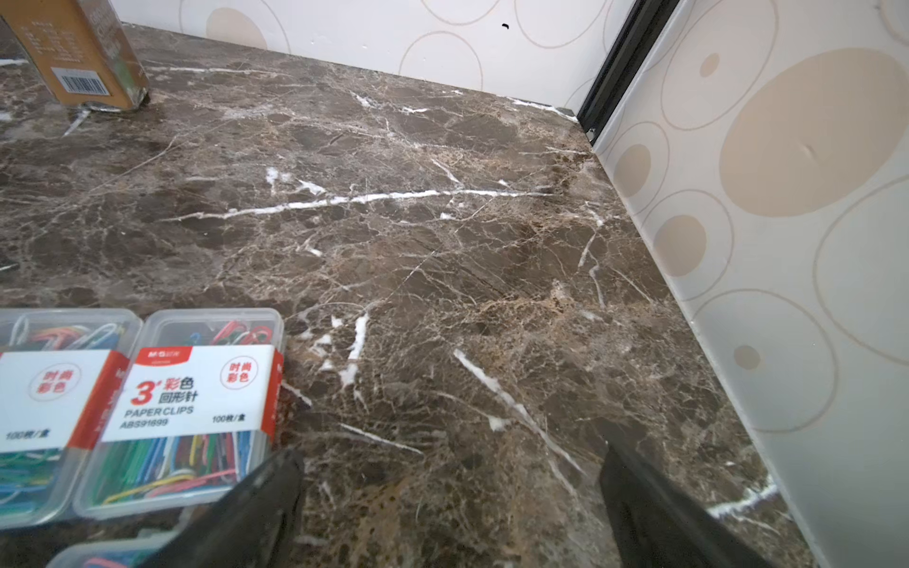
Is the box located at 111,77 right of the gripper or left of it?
left
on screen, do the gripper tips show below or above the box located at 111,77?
below
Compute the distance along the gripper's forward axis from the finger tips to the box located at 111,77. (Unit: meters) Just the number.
0.177
